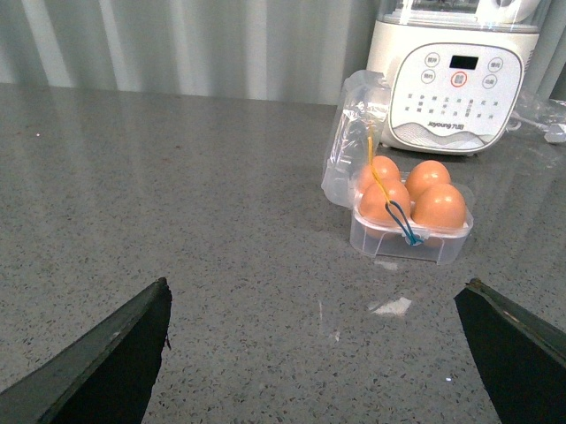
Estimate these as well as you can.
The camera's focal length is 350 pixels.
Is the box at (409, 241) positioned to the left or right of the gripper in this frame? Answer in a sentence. With the gripper as reference, the box at (409, 241) sits to the right.
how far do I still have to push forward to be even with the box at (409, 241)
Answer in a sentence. Counting only the direction the gripper points, the box at (409, 241) is ahead of the jaw tips by 16.4 centimeters.
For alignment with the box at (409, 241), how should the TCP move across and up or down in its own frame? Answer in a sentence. The sideways and vertical offset from the gripper's axis to the box at (409, 241) is 9.6 centimeters to the right and 9.3 centimeters down.
